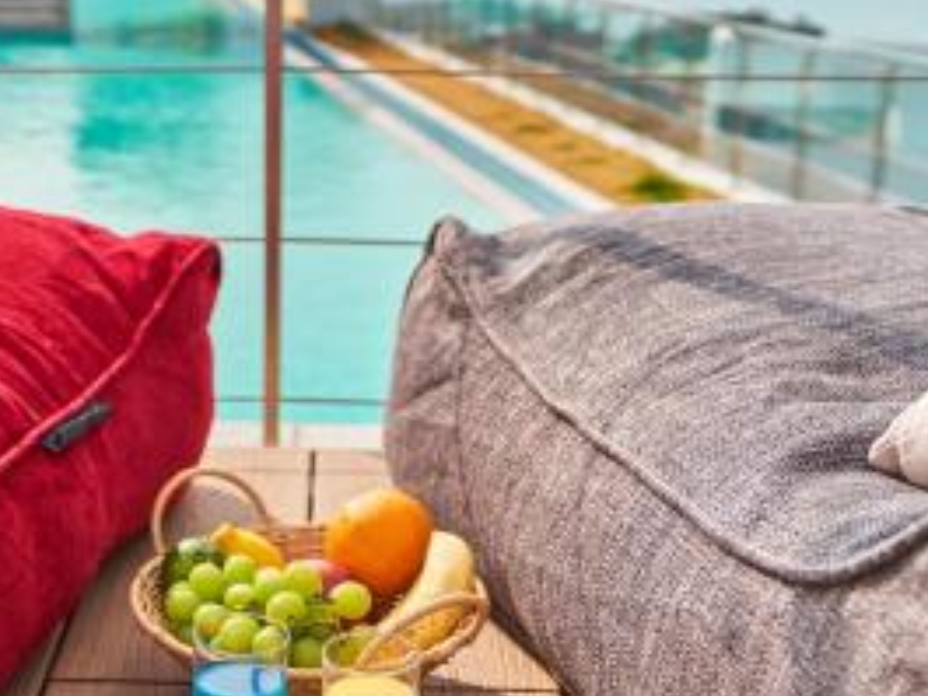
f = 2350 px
A grasp on the orange fruit at (379, 540) requires a jaw opening of about 0.07 meters.
The distance from the camera to the orange fruit at (379, 540) is 1.68 meters.
